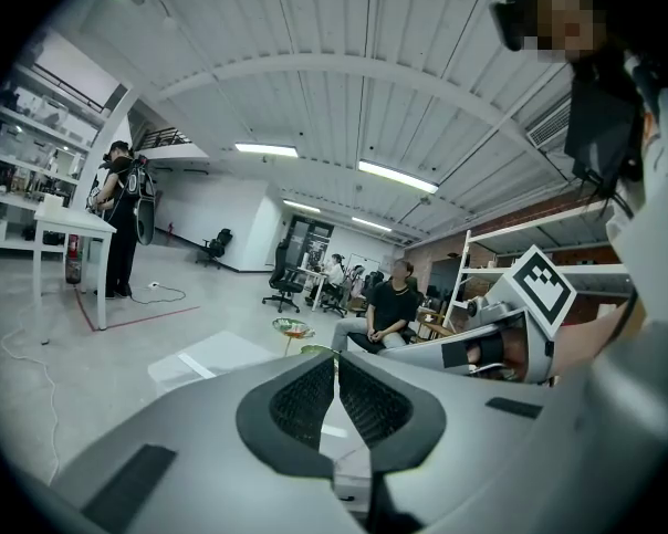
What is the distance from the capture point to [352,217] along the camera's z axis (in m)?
4.714

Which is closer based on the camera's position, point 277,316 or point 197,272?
point 277,316

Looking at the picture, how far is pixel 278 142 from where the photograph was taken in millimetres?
2593

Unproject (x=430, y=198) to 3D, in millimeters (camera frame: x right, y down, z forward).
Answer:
(1894, -1354, 2866)

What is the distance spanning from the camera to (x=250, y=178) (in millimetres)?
4296

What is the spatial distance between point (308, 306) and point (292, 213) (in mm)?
3717

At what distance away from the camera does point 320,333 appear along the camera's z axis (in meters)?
2.257

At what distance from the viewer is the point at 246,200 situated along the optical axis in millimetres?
4280

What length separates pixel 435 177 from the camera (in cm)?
226.3

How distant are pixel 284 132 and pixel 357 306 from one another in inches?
156.64

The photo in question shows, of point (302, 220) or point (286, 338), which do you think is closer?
point (286, 338)

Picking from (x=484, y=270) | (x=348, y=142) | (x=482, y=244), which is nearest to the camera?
(x=484, y=270)

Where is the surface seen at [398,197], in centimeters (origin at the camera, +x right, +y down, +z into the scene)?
(140.6, -152.6, 334.5)

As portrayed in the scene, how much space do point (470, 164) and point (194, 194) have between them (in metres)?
6.855

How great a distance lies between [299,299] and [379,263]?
287.5 centimetres

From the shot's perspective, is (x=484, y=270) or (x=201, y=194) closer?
(x=484, y=270)

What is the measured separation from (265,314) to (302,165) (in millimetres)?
3043

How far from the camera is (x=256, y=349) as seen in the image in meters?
0.758

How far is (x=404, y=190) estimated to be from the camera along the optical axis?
3021 mm

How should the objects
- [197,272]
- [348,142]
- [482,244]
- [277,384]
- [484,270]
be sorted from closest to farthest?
[277,384], [484,270], [482,244], [348,142], [197,272]

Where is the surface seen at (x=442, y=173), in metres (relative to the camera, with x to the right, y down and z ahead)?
(1.668, -1.454, 2.093)

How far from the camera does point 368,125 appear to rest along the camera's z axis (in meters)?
1.786

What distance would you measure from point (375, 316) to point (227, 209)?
16.078 feet
